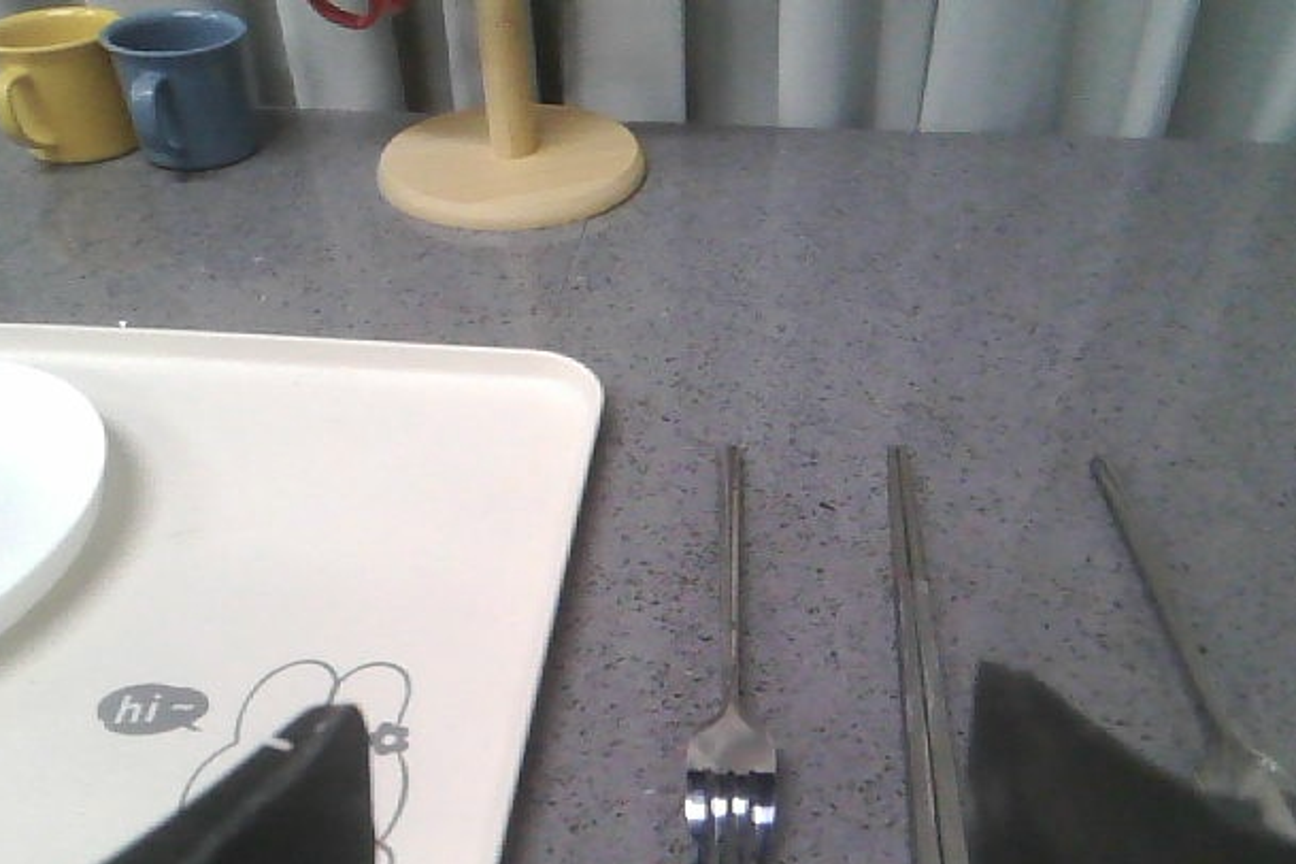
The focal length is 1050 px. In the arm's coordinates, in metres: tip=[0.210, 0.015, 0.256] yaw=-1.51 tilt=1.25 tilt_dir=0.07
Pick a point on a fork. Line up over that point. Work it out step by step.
Fork: pixel (733, 754)
Spot straight below the gripper: below the image
Offset right in the image ≈ 0.011 m
Offset up in the image ≈ 0.113 m
Image right, in the arm's axes = (cos(yaw), sin(yaw)) = (cos(-1.51), sin(-1.51)) = (0.061, -0.998)
Image up, in the arm's axes = (-sin(yaw), cos(yaw)) = (0.998, 0.061)
Move = offset right × image right + offset up × image up = 0.011 × (0.061, -0.998) + 0.113 × (0.998, 0.061) = (0.113, -0.004) m
Goal = tip + move = (0.210, 0.015) + (0.113, -0.004) = (0.323, 0.011) m
Length of the move = √(0.113² + (-0.004)²) = 0.113 m
Lined up before the move (within 0.02 m)? 0.113 ≥ 0.02, so no
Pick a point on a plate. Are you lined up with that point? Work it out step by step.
Plate: pixel (41, 430)
Spot straight below the gripper: below the image
Offset right in the image ≈ -0.244 m
Offset up in the image ≈ 0.255 m
Image right, in the arm's axes = (cos(yaw), sin(yaw)) = (cos(-1.51), sin(-1.51)) = (0.061, -0.998)
Image up, in the arm's axes = (-sin(yaw), cos(yaw)) = (0.998, 0.061)
Move = offset right × image right + offset up × image up = -0.244 × (0.061, -0.998) + 0.255 × (0.998, 0.061) = (0.240, 0.259) m
Goal = tip + move = (0.210, 0.015) + (0.240, 0.259) = (0.450, 0.274) m
Length of the move = √(0.240² + 0.259²) = 0.353 m
Lined up (within 0.02 m)? 0.353 ≥ 0.02, so no
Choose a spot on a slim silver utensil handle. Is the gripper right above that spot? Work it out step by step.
Slim silver utensil handle: pixel (1135, 533)
Spot straight below the gripper: below the image
Offset right in the image ≈ 0.154 m
Offset up in the image ≈ 0.203 m
Image right, in the arm's axes = (cos(yaw), sin(yaw)) = (cos(-1.51), sin(-1.51)) = (0.061, -0.998)
Image up, in the arm's axes = (-sin(yaw), cos(yaw)) = (0.998, 0.061)
Move = offset right × image right + offset up × image up = 0.154 × (0.061, -0.998) + 0.203 × (0.998, 0.061) = (0.212, -0.141) m
Goal = tip + move = (0.210, 0.015) + (0.212, -0.141) = (0.422, -0.126) m
Length of the move = √(0.212² + (-0.141)²) = 0.255 m
Lined up (within 0.02 m)? 0.255 ≥ 0.02, so no
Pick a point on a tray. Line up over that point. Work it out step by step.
Tray: pixel (335, 520)
Spot straight below the gripper: below the image
Offset right in the image ≈ -0.124 m
Offset up in the image ≈ 0.210 m
Image right, in the arm's axes = (cos(yaw), sin(yaw)) = (cos(-1.51), sin(-1.51)) = (0.061, -0.998)
Image up, in the arm's axes = (-sin(yaw), cos(yaw)) = (0.998, 0.061)
Move = offset right × image right + offset up × image up = -0.124 × (0.061, -0.998) + 0.210 × (0.998, 0.061) = (0.202, 0.137) m
Goal = tip + move = (0.210, 0.015) + (0.202, 0.137) = (0.412, 0.152) m
Length of the move = √(0.202² + 0.137²) = 0.244 m
Lined up before the move (within 0.02 m)? 0.244 ≥ 0.02, so no
